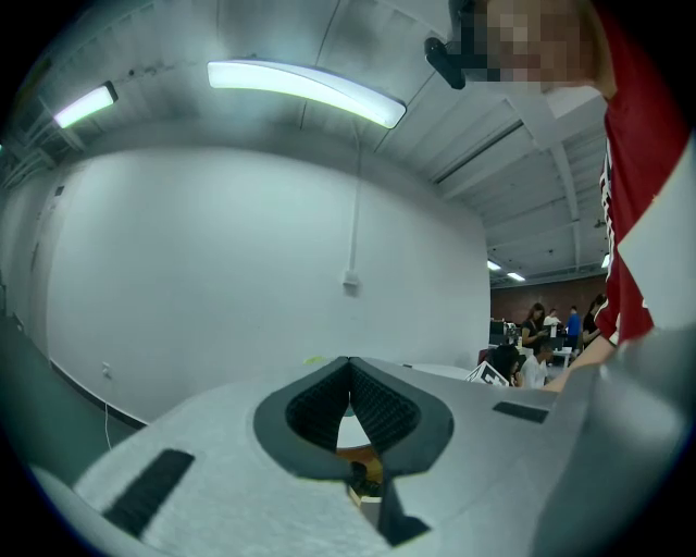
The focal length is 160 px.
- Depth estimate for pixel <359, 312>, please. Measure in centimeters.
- 110 centimeters or so.
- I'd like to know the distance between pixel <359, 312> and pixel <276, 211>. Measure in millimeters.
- roughly 885 millimeters
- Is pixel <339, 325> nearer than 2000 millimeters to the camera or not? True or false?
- true
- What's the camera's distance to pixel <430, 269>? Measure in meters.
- 1.41 meters or so.
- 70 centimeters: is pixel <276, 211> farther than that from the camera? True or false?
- true
